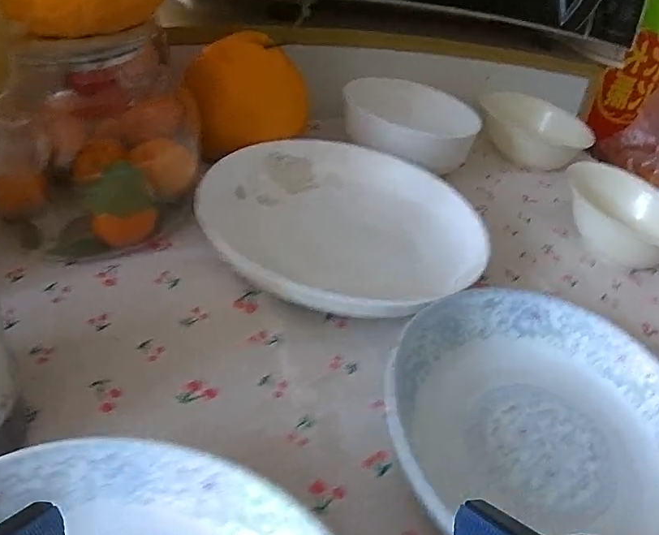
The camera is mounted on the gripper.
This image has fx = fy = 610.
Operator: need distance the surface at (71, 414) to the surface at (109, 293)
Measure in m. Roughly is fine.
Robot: 0.08m
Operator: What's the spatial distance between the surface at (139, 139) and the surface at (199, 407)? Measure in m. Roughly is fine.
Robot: 0.16m
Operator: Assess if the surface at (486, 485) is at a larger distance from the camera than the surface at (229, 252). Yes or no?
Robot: no
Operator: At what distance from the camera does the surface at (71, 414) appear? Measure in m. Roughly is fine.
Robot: 0.24m
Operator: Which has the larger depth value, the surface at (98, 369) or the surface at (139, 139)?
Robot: the surface at (139, 139)
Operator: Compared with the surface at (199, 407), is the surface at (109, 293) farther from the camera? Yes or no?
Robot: yes
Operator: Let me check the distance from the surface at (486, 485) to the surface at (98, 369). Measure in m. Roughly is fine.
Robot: 0.18m
